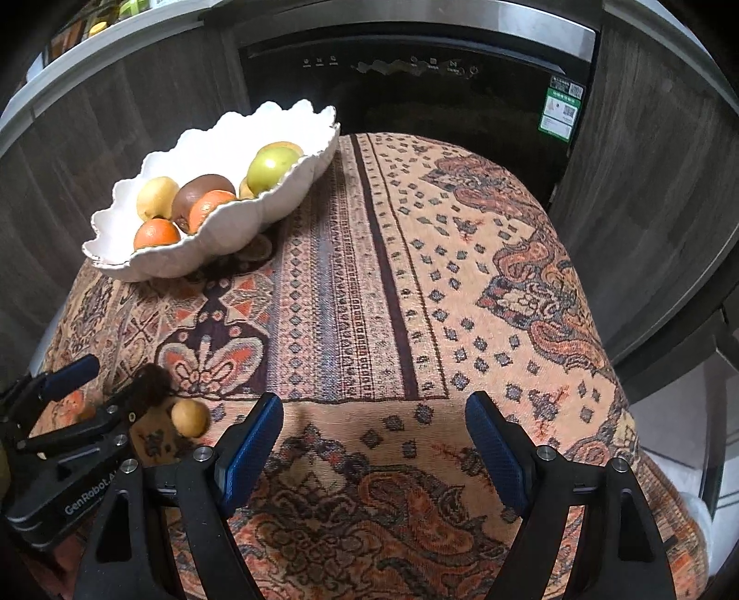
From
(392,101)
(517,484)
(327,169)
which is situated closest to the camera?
(517,484)

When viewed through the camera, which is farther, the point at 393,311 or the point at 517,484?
the point at 393,311

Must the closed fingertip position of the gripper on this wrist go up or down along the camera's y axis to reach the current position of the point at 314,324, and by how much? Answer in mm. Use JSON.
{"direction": "up", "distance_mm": 32}

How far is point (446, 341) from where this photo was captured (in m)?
0.167

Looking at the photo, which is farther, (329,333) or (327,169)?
(327,169)

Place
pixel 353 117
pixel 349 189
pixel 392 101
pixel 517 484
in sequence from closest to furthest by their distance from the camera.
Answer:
pixel 517 484 < pixel 349 189 < pixel 392 101 < pixel 353 117

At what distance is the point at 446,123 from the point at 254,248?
321mm

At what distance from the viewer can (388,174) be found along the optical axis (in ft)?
0.881

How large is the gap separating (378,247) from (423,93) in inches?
11.36

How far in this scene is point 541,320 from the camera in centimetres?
17.0

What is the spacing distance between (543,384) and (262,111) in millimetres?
414

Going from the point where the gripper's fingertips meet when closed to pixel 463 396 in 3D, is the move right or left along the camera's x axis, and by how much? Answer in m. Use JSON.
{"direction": "right", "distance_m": 0.048}

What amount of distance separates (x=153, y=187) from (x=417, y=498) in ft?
1.168

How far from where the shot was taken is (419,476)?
0.415 feet

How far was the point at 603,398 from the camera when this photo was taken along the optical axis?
135 millimetres

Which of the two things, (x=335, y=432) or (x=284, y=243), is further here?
(x=284, y=243)

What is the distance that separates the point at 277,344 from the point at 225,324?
0.155ft

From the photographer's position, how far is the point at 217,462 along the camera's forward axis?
0.223 feet

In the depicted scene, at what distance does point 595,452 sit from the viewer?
118 millimetres

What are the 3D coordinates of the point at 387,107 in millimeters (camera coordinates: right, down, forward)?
(20, -323, 353)

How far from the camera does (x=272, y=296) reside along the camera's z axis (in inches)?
7.64

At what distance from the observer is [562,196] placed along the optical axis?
32.3 centimetres

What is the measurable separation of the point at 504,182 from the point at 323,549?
1.137ft

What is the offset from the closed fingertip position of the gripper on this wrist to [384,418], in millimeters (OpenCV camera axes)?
(5, 17, 16)

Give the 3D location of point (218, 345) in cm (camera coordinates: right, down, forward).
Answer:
(-10.6, 1.9, 17.4)

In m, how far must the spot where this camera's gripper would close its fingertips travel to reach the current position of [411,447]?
0.036

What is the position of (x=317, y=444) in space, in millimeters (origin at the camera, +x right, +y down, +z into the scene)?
(-30, 67, 139)
